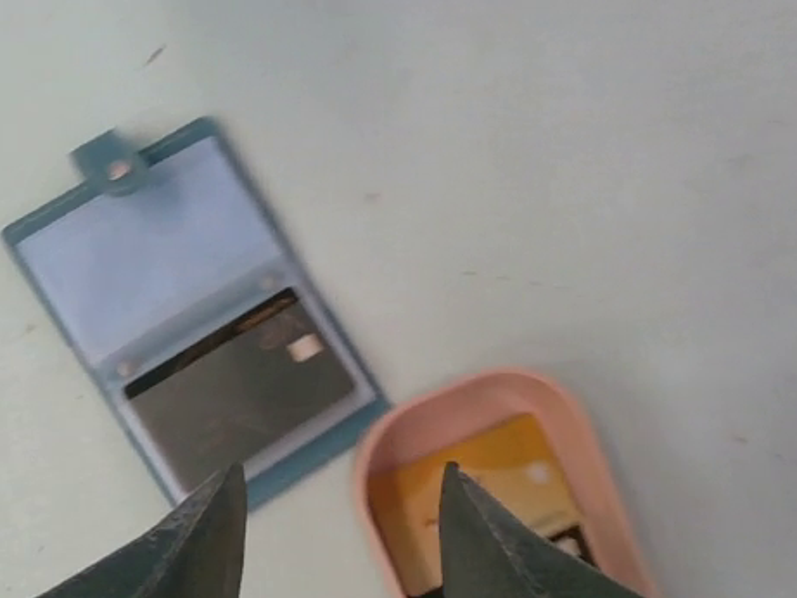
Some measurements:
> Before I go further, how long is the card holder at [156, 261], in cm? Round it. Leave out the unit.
16
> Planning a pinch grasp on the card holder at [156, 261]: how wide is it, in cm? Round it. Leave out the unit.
10
